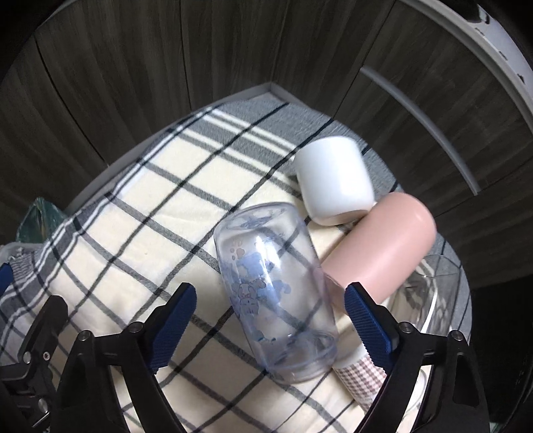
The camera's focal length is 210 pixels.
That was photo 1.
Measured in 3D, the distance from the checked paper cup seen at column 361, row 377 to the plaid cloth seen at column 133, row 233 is 0.241 metres.
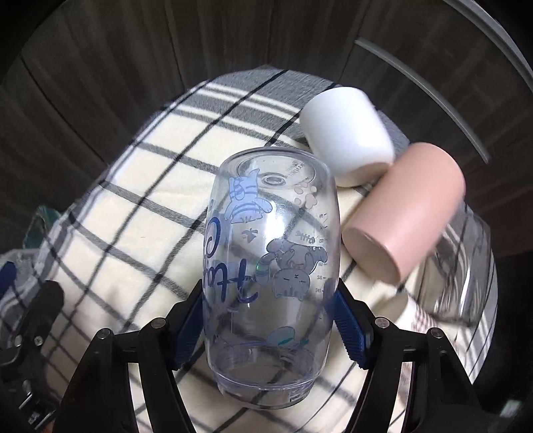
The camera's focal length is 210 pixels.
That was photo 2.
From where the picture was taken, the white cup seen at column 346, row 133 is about 0.124 metres away.
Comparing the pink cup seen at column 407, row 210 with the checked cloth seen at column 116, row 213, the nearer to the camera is the pink cup.
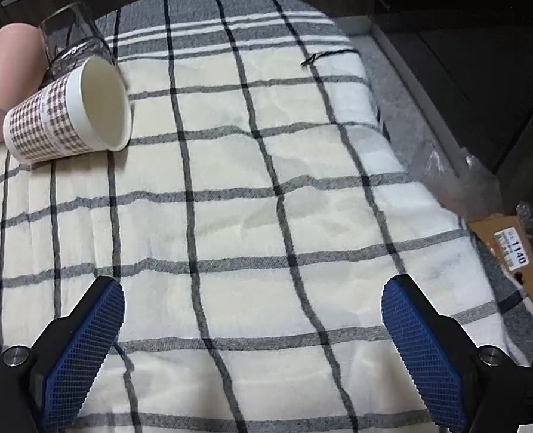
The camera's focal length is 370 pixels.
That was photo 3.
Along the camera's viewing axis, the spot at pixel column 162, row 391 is 0.183 metres out.
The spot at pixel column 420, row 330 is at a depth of 0.086 metres.
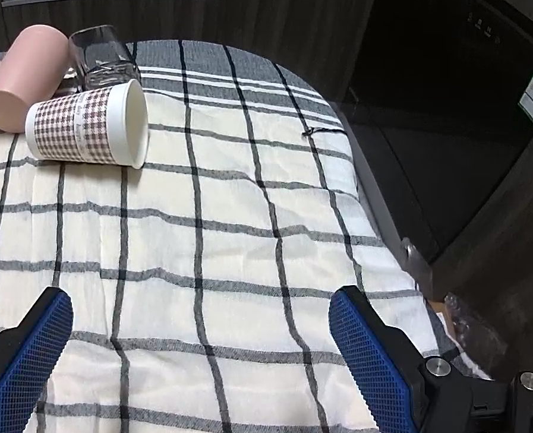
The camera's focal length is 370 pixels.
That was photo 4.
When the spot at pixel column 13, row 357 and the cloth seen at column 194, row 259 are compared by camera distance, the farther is the cloth seen at column 194, row 259.
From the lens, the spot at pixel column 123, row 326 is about 0.210 metres away.
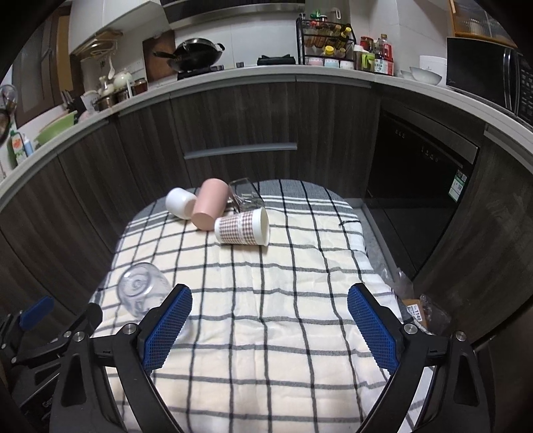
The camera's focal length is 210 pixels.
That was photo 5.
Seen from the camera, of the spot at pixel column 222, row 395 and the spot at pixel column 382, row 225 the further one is the spot at pixel column 382, row 225.
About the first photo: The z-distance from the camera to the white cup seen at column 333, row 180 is 0.156 metres.
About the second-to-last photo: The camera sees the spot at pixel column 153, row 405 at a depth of 0.184 metres.
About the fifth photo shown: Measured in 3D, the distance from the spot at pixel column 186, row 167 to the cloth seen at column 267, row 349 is 1.019 metres.
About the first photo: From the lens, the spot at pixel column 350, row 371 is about 0.124 metres away.
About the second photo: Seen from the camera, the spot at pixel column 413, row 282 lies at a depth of 0.158 metres.
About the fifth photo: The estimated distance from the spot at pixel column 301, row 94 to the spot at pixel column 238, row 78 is 0.290 metres.
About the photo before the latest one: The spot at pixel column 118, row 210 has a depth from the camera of 0.264 metres.
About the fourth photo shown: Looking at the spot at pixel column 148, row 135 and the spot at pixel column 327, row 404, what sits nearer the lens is the spot at pixel column 327, row 404.
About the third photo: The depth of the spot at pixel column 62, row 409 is 0.066 metres.
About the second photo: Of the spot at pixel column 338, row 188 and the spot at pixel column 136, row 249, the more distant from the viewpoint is the spot at pixel column 338, row 188.
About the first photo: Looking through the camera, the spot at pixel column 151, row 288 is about 0.159 metres away.
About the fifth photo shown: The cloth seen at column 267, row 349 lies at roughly 0.249 metres from the camera.
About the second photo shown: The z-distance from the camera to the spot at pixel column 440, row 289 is 0.146 metres.
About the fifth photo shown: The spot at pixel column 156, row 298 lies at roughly 0.198 metres from the camera.
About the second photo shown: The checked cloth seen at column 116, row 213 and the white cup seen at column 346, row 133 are 0.204 metres apart.
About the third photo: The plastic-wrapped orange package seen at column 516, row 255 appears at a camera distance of 0.426 metres.
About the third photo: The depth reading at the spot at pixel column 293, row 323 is 0.196 metres.
